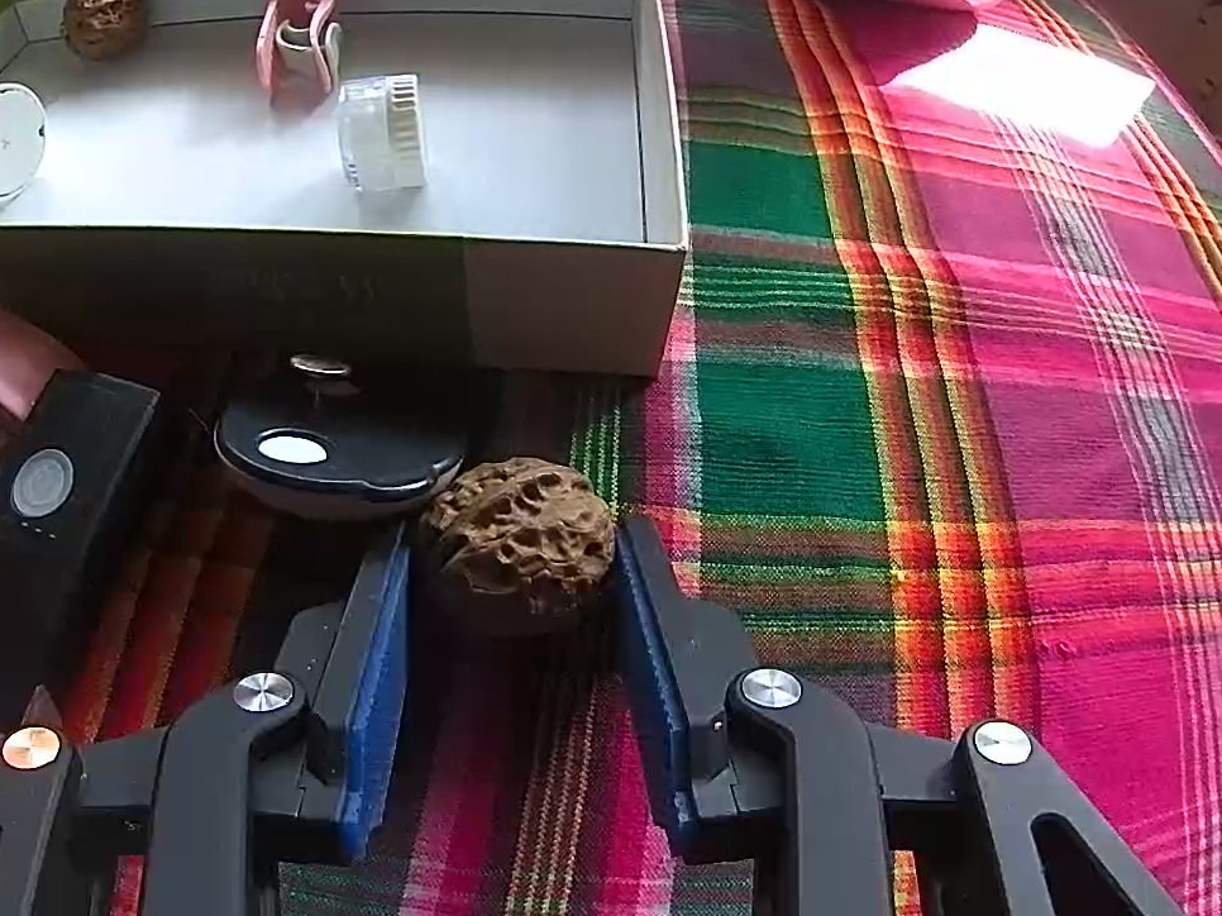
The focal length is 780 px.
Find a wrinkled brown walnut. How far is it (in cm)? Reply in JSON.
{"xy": [519, 544], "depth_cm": 10.8}
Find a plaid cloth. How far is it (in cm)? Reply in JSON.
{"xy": [1018, 462], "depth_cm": 13.7}
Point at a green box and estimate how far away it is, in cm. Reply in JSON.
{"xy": [209, 266], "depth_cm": 13.7}
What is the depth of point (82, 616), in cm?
10.7
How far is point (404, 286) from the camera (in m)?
0.14
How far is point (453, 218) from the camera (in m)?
0.18
